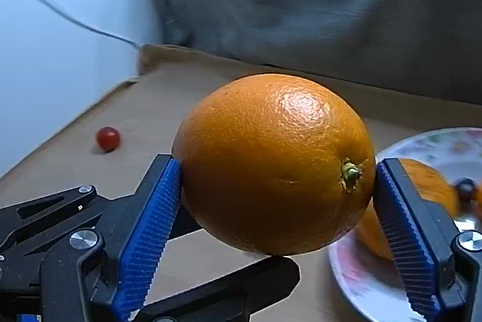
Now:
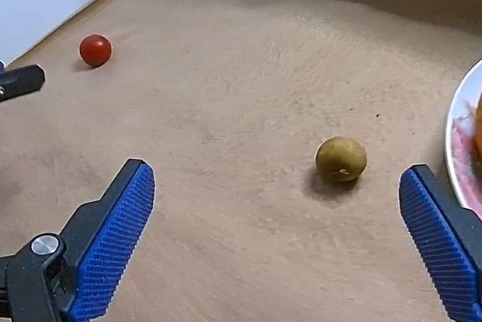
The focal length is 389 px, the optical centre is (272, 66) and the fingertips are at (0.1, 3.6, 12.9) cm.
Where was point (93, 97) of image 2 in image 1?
[107, 176]
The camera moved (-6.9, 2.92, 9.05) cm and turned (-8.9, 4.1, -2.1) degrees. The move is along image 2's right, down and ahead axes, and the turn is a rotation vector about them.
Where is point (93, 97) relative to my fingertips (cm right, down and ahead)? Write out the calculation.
In image 1: (107, 176)
Lens distortion: too large to triangulate
Depth ≈ 32.6 cm
Right of the camera ≈ -16.3 cm
Down from the camera ≈ 2.8 cm
Offset = (right, down, depth) - fingertips = (-16.3, 2.8, 32.6) - (0.1, 3.6, 12.9) = (-16.4, -0.8, 19.7) cm
Between the fingers? no
